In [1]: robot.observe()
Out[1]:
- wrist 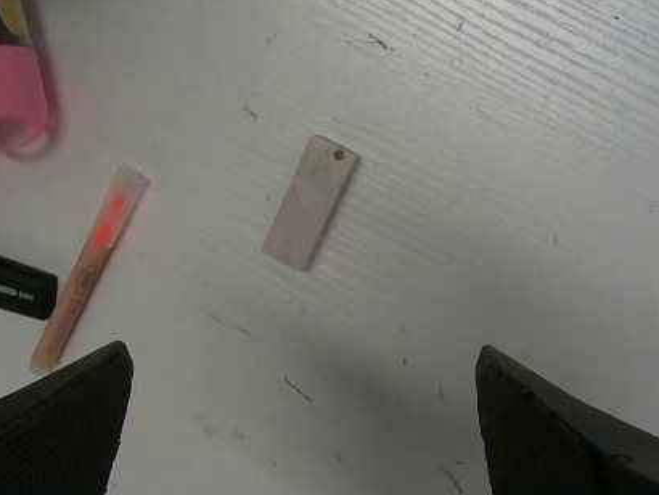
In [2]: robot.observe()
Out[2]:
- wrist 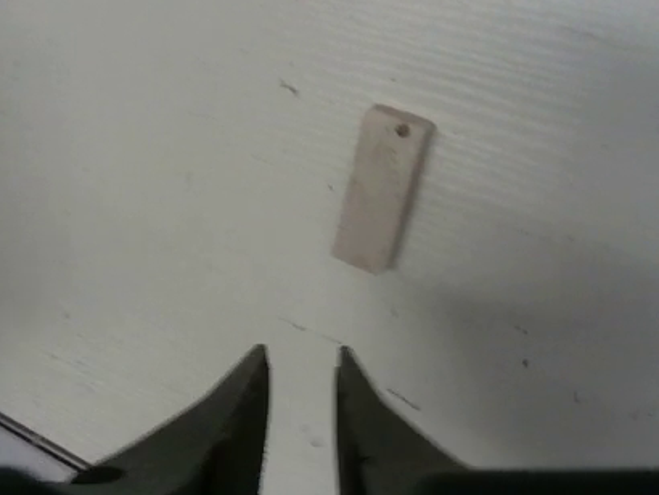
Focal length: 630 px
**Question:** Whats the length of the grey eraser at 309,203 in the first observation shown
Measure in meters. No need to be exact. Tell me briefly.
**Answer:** I'd guess 0.05 m.

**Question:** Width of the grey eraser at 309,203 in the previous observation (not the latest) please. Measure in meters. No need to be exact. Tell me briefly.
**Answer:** 0.02 m wide.

